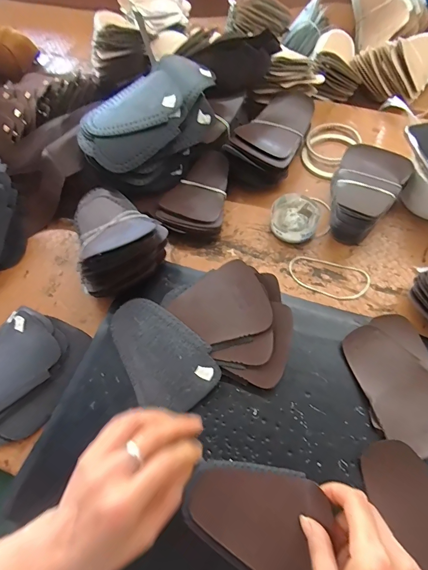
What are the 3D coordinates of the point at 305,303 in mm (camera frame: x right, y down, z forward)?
(110, 23, 421)

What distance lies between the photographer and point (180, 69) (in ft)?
1.595

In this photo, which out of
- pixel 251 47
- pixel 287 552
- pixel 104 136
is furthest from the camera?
pixel 251 47

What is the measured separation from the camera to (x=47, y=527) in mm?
271

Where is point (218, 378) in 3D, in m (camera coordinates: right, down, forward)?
(0.005, 0.098, 0.365)

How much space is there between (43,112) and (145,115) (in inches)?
8.05

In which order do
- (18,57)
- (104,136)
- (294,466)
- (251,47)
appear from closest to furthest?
(294,466) → (104,136) → (251,47) → (18,57)

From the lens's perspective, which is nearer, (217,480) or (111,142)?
(217,480)

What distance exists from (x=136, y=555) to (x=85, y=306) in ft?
0.913

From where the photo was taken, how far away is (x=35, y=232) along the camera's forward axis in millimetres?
511

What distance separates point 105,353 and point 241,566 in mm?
239

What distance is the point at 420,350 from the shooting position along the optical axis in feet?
1.219

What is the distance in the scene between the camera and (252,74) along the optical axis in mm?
539

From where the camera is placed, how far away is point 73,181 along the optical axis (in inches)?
18.53

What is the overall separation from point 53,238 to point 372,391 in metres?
0.455

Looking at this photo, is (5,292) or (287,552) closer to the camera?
(287,552)

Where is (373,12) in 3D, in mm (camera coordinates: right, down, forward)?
(292, -500, 639)

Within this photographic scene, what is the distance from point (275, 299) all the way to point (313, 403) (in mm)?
115

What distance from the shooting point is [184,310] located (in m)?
0.392

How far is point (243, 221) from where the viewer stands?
19.86 inches

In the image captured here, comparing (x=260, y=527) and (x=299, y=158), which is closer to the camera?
(x=260, y=527)

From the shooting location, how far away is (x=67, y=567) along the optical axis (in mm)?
254

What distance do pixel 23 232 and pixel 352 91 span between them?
0.588 meters
